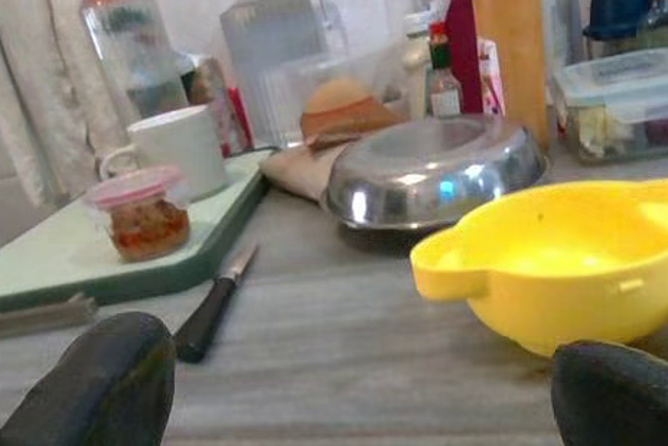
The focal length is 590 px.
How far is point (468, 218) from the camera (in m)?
0.29
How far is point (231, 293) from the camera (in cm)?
40.8
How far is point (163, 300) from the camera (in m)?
0.44
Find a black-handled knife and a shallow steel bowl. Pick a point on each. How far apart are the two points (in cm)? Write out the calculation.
Black-handled knife: at (195, 335), depth ≈ 34.8 cm
Shallow steel bowl: at (416, 175), depth ≈ 39.5 cm
Difference across the image ≈ 17.5 cm
Depth difference = 39.5 - 34.8 = 4.7 cm
Total distance = sqrt(difference across the image^2 + depth difference^2) = sqrt(17.5^2 + 4.7^2) = 18.1 cm
